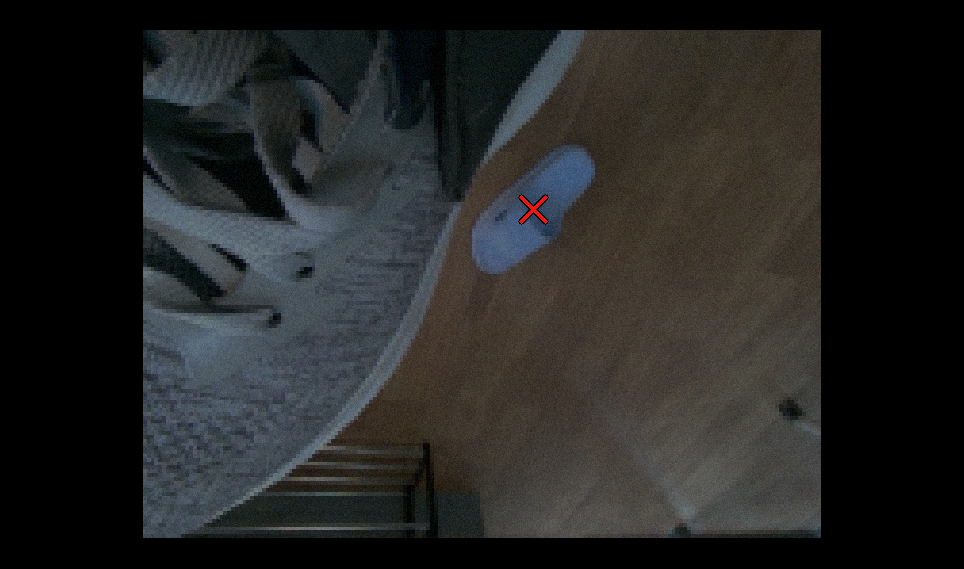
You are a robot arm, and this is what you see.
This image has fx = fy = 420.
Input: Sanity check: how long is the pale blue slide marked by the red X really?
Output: approximately 0.226 meters
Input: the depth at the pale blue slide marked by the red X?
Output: approximately 0.621 meters
